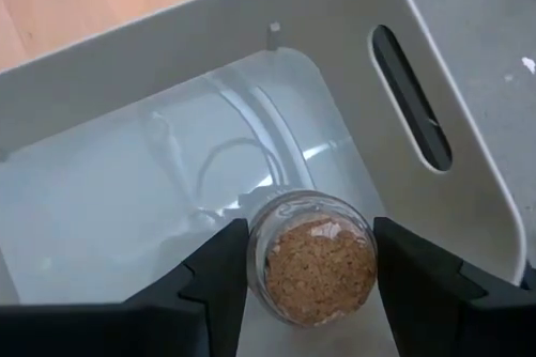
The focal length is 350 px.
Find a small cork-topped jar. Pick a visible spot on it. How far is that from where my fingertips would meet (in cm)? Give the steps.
Where the fingertips would meet: at (309, 234), depth ≈ 10.9 cm
Small cork-topped jar: at (311, 260), depth ≈ 8.9 cm
Ahead = object depth − fingertip depth = 8.9 − 10.9 = -2.0 cm
Right of the fingertips ≈ -0.1 cm
Down from the fingertips ≈ 0.3 cm
Straight-line distance = √(ahead² + right² + down²) = √((-2.0)² + (-0.1)² + 0.3²) = 2.0 cm
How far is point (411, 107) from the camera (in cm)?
12.7
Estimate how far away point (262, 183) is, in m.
0.174
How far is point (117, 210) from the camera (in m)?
0.168
